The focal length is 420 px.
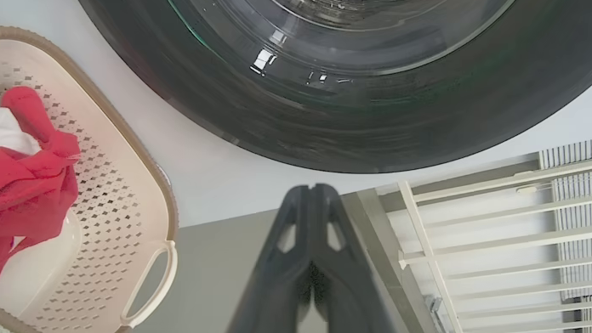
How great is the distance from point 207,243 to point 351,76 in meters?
0.52

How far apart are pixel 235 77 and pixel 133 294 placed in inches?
11.06

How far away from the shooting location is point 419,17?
0.41 metres

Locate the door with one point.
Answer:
(362,2)

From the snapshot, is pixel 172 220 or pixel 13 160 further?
pixel 172 220

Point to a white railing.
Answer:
[532, 257]

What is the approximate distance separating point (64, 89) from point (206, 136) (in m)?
0.16

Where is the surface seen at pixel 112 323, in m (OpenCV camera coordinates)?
(-0.200, 0.172, 0.464)

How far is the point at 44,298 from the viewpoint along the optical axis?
0.51 m

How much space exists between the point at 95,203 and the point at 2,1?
25.8 centimetres

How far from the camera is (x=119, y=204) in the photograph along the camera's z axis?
55.4 cm

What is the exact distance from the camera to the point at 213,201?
1.826 feet

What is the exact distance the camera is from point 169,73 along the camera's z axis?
428 millimetres

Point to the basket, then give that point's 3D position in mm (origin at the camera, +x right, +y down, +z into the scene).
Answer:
[123, 206], at (-225, 53, 555)

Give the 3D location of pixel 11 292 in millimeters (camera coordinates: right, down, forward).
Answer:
(-319, 142, 474)

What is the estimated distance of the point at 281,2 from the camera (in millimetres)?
421

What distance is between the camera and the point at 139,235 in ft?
1.84

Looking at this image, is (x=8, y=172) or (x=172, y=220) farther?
(x=172, y=220)

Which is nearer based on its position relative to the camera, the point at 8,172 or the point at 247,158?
the point at 8,172

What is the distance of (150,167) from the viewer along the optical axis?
524mm
